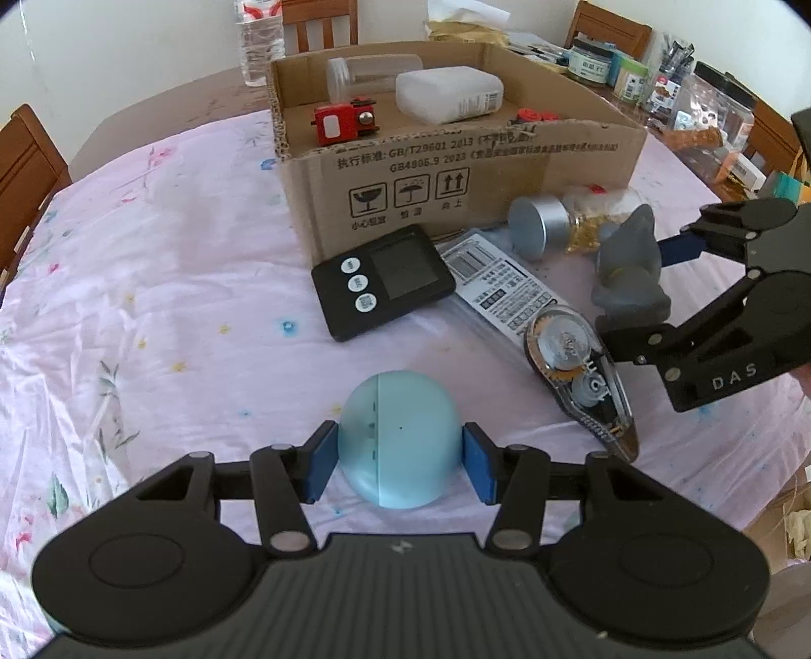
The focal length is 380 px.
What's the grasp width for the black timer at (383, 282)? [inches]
about 2.7 in
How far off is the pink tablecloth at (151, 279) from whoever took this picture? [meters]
about 0.208 m
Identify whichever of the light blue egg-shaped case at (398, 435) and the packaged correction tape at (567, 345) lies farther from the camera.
the packaged correction tape
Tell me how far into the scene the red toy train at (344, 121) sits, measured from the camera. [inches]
about 9.7 in
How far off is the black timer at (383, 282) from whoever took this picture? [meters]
about 0.194 m
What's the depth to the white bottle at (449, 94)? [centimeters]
about 26.6 cm
